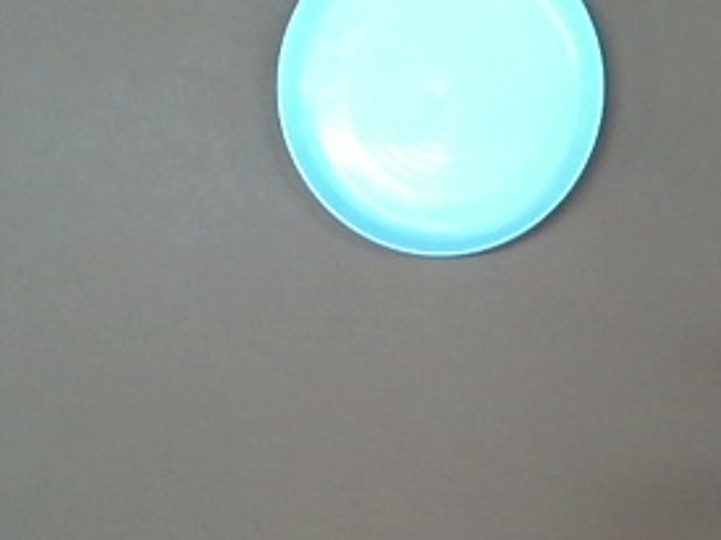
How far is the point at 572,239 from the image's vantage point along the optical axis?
59.5 cm

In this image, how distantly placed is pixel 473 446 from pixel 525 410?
0.129ft

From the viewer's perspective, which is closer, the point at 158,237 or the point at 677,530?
the point at 677,530

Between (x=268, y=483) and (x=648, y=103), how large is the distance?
0.32 meters

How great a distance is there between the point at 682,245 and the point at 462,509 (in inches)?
8.19

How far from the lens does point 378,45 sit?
23.79 inches

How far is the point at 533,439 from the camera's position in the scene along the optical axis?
1.979 ft

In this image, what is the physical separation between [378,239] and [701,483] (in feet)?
0.80

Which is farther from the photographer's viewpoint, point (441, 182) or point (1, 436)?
point (1, 436)

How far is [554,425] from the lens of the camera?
600mm

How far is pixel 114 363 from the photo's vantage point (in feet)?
2.13

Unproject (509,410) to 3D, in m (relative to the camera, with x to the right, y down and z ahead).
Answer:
(0.090, 0.084, 0.605)

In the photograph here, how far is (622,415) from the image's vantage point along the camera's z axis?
0.59m

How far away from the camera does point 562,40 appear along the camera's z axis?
0.58m

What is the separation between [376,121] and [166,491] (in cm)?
26.2

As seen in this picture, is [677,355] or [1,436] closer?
[677,355]

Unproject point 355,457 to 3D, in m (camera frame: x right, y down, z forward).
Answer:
(-0.003, 0.115, 0.624)

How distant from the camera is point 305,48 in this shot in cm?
60.7

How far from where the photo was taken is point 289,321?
0.63m

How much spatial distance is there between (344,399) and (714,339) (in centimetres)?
22.6

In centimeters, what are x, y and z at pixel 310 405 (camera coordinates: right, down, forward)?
(-2.9, 8.3, 62.8)
